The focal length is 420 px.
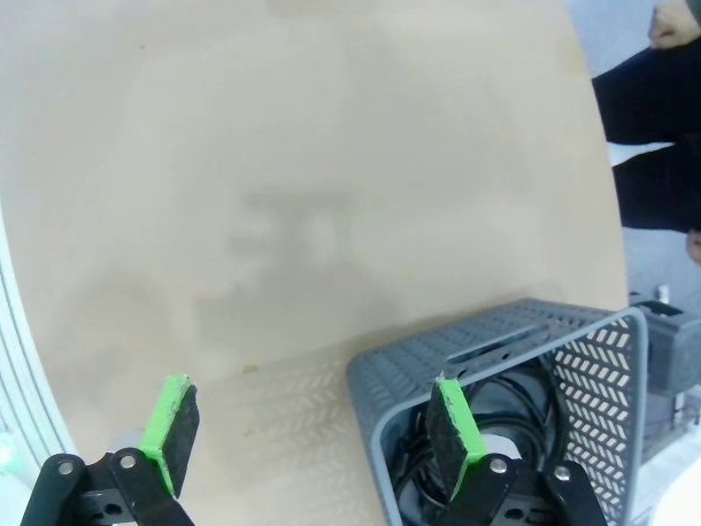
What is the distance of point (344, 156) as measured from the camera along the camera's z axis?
32.9 cm

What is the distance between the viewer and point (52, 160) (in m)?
0.279

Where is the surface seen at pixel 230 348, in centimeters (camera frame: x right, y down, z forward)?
(-9.7, 6.9, 32.2)

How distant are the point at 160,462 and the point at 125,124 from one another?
29.2 cm

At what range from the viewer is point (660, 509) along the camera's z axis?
1.586ft

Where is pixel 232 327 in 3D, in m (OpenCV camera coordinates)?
(-0.094, 0.051, 0.322)

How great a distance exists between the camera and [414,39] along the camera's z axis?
1.090 feet

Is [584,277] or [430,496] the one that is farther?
[584,277]

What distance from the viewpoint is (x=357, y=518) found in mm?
359

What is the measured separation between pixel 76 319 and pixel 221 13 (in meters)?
0.284

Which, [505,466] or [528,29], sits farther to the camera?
[528,29]

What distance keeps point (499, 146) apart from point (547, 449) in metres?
0.300

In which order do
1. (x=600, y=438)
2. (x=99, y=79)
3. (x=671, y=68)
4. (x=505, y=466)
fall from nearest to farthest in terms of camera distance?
(x=505, y=466) → (x=99, y=79) → (x=600, y=438) → (x=671, y=68)

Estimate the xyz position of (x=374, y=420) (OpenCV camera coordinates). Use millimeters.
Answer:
(14, 93, 233)

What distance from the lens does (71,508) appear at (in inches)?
2.63

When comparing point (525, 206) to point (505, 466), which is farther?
point (525, 206)

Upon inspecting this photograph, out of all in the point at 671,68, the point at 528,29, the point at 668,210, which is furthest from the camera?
the point at 668,210

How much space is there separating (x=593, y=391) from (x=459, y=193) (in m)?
0.220

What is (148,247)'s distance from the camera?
0.303m

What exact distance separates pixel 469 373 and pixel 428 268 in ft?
0.430

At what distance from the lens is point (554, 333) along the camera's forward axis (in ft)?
0.847

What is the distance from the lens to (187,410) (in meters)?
0.116

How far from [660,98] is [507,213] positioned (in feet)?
1.657
